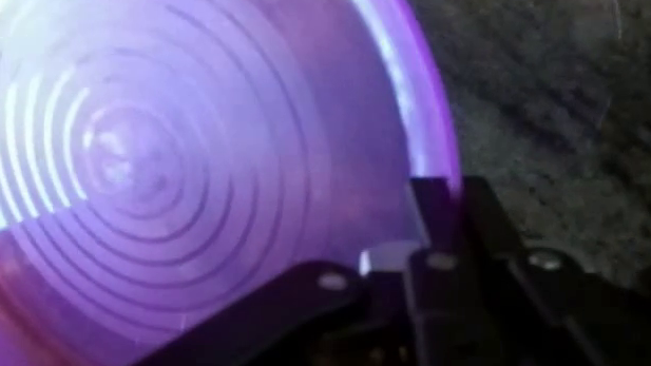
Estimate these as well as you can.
- How far off is the purple plate at (140, 115) from whoever took this picture?
- 20.5 centimeters
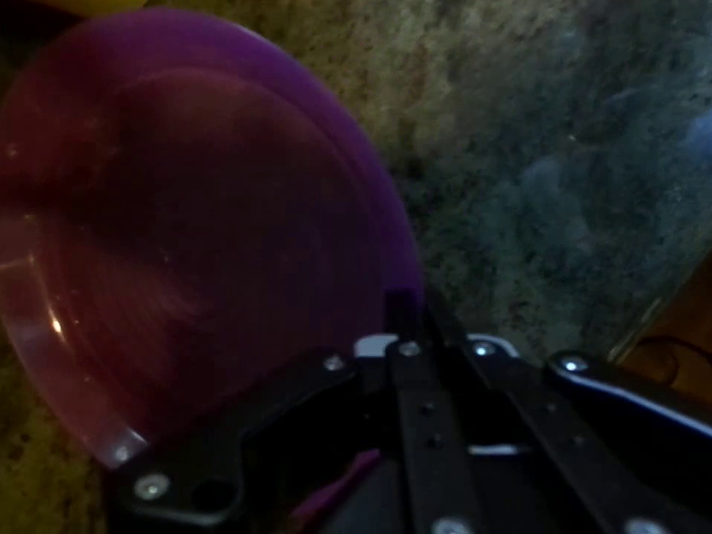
- How far off is the spot at (544, 164) from whoever took this picture?
- 25.0 centimeters
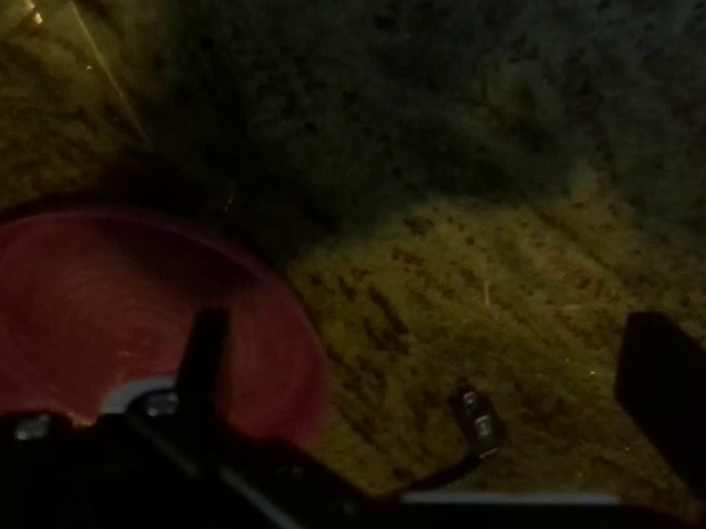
- How far off is the purple plate at (84, 294) from whoever took this picture?
- 33.3 centimeters
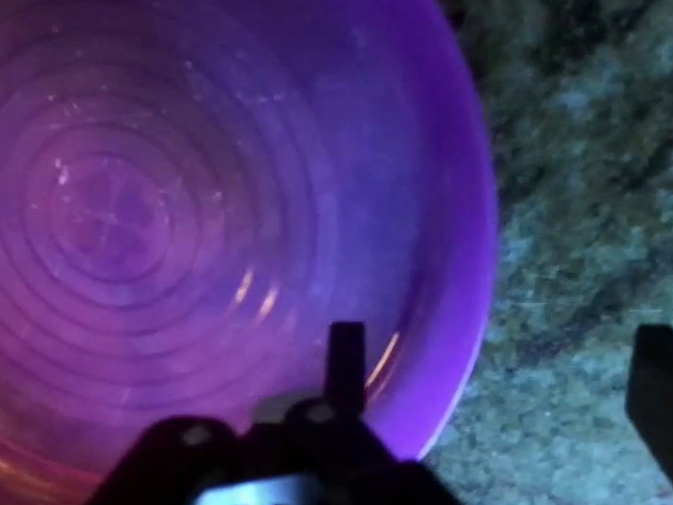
- How far off is the spot at (101, 373) from whoever took this picture?
- 21.4 centimeters
